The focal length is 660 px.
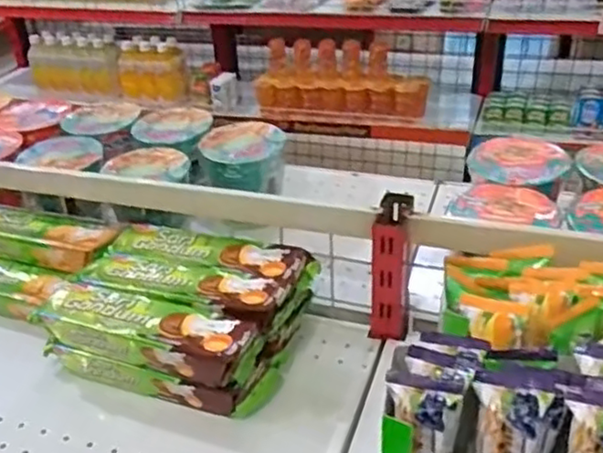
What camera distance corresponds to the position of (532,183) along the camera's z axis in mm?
733

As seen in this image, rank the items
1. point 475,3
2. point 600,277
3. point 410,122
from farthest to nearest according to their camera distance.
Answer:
point 410,122, point 475,3, point 600,277

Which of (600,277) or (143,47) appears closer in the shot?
(600,277)

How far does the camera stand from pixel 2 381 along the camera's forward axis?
0.650 m

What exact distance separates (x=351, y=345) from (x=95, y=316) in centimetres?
25.3

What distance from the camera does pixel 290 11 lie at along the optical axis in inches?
75.61

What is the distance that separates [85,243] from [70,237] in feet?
0.089

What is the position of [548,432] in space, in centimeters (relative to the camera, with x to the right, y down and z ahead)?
(16.5, 13.8, 44.2)

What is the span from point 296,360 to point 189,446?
0.138m

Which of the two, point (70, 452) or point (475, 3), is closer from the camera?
point (70, 452)

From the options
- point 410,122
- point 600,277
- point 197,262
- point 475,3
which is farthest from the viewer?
point 410,122

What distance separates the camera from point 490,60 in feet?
6.508

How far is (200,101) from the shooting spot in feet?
7.179

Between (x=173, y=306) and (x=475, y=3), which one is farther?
(x=475, y=3)

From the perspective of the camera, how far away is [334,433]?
0.577 m

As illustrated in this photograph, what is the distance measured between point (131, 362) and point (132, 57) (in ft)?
5.243

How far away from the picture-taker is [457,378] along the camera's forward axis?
1.478ft

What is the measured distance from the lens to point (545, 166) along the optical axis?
0.749m

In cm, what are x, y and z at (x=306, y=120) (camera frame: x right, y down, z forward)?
(1.4, -30.5, 191.8)

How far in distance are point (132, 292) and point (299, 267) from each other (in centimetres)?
16.5

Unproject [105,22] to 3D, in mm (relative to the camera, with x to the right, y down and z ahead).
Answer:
(-626, -650, 2125)

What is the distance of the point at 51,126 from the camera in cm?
94.3

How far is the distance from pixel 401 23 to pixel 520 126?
1.394 ft
